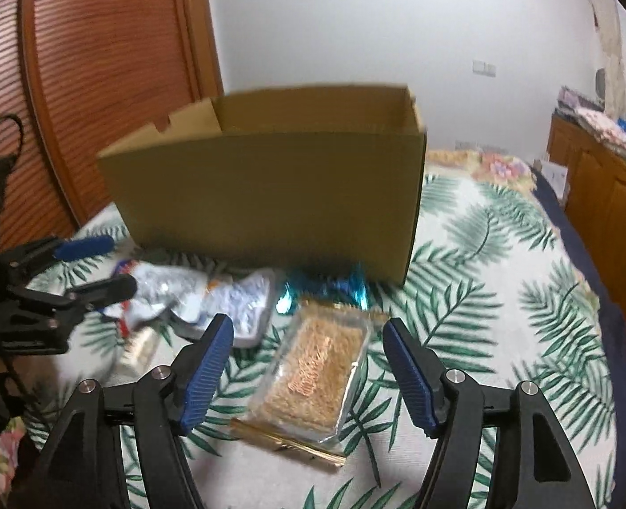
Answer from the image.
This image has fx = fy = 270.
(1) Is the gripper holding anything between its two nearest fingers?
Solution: No, nothing is gripped.
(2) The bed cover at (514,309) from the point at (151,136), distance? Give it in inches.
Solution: About 16.7 inches
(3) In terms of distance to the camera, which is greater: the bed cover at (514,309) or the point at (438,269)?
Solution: The point at (438,269)
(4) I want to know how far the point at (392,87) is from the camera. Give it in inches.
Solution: About 11.6 inches
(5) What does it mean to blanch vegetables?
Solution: Boil them briefly, then cool them quickly.
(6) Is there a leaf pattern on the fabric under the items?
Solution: Yes, green leaves.
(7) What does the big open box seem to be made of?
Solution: It seems to be made of cardboard.
